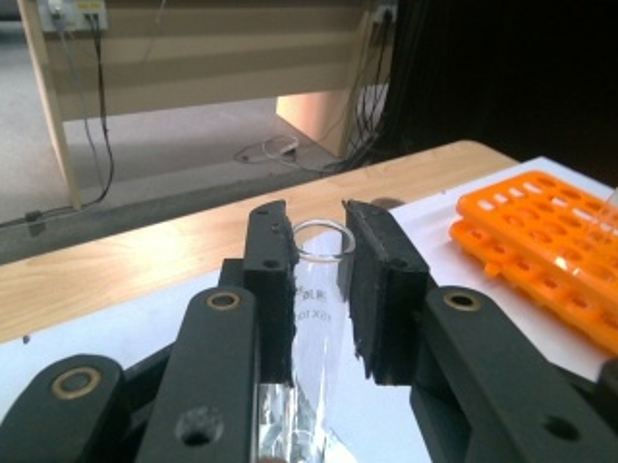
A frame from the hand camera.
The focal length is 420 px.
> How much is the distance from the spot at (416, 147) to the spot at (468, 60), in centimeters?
31 cm
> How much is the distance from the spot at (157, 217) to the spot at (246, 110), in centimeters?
107 cm
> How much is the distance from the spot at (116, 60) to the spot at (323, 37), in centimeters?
76 cm
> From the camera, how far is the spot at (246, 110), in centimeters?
231 cm
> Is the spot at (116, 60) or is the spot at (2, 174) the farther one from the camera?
the spot at (2, 174)
